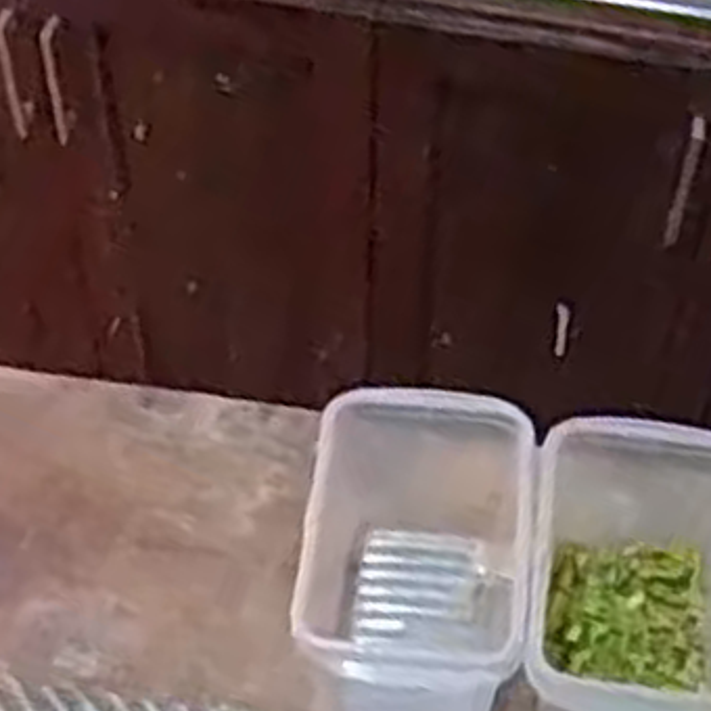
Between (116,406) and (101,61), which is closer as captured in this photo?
(116,406)

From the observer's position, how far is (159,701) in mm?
704

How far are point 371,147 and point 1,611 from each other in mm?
774

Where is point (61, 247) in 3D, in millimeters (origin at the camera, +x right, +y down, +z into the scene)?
(-325, -120, 1593)

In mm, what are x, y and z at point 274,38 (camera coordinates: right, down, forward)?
(-77, -303, 1361)

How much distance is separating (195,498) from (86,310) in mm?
890

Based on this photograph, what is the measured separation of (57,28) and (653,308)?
664 mm

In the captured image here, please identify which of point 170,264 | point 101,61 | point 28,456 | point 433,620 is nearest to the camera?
point 433,620

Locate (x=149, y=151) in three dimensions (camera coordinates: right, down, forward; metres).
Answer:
(-0.213, -0.212, 1.483)

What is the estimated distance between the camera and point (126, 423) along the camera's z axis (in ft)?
2.73

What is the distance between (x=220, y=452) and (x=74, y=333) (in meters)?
0.89

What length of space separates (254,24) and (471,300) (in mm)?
385

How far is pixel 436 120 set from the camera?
138.8cm

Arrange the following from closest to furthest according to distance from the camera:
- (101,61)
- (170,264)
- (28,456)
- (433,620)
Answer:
(433,620) < (28,456) < (101,61) < (170,264)

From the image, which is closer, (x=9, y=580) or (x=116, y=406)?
(x=9, y=580)

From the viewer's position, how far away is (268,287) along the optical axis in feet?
5.19

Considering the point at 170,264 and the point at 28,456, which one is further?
the point at 170,264

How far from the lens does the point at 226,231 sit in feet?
5.08

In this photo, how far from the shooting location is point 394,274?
1.52 metres

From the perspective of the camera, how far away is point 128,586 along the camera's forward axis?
2.474 ft

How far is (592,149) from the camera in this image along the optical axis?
1.37 m

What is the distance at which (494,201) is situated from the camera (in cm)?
145.0

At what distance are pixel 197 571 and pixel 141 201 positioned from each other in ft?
2.77
